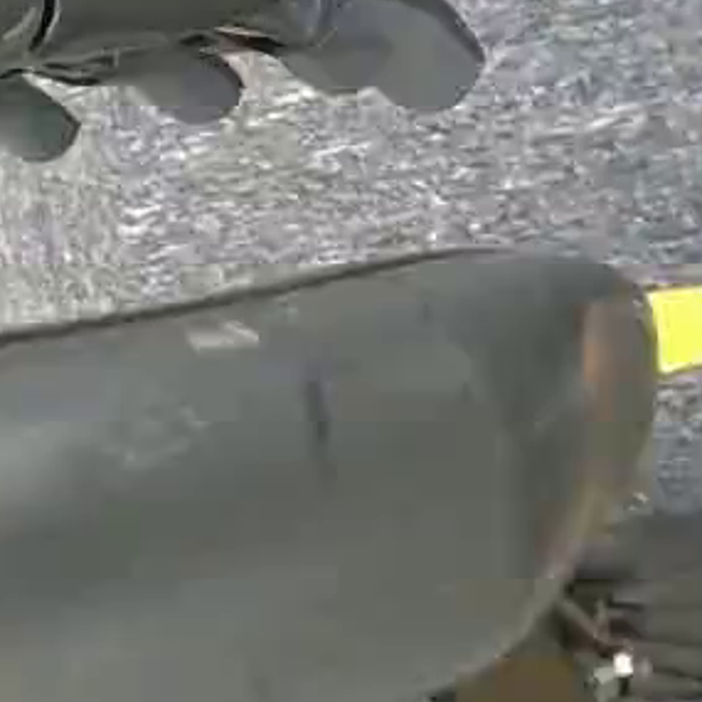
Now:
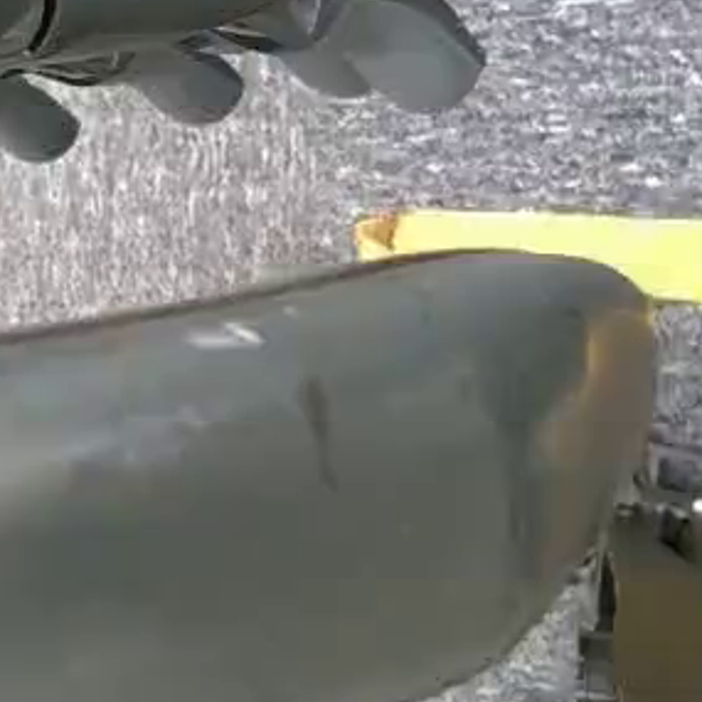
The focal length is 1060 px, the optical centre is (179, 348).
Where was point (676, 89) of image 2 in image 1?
[424, 212]
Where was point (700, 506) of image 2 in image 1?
hidden
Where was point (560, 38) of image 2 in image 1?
[320, 184]
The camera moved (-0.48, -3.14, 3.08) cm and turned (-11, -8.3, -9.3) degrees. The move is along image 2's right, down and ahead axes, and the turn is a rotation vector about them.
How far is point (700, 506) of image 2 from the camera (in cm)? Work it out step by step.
Same point in image 1: hidden, so can't triangulate
Depth by eye ≈ 52.4 cm
